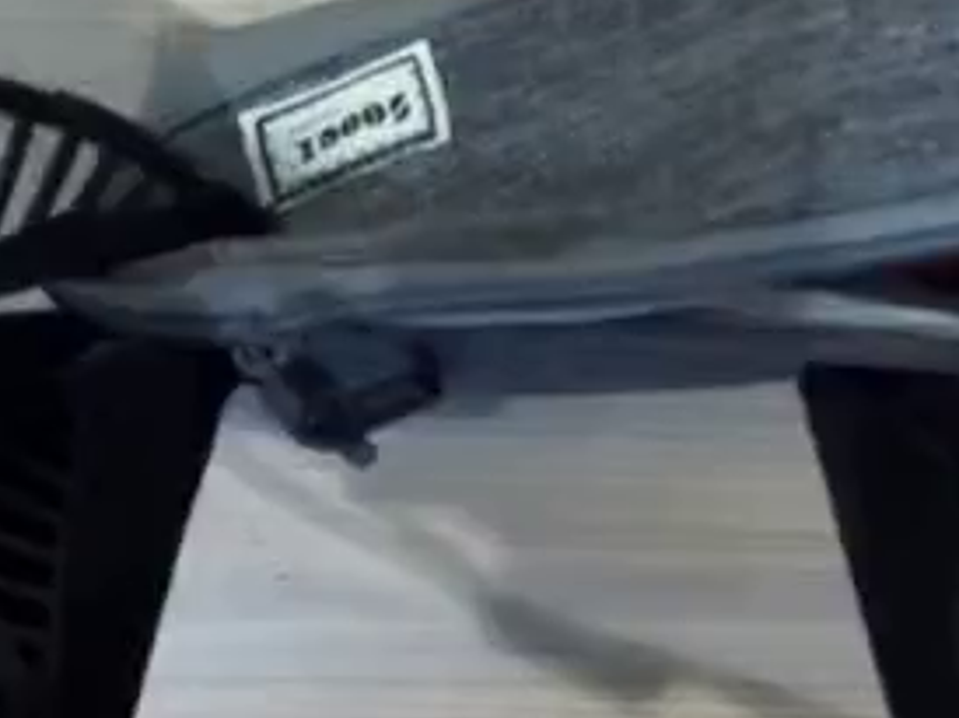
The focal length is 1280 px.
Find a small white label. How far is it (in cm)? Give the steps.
Location: (337, 131)
Opposite edges: (251, 163), (443, 88)
Span in the image = sqrt((443 - 251)^2 + (163 - 88)^2) = 206 px
True span: about 3.7 cm
Distance from the camera = focal length * true span / span in the image = 1280 * 3.7 / 206 = 23.0 cm
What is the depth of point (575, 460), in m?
0.290
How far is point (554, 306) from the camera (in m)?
0.175
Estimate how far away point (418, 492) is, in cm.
29.2
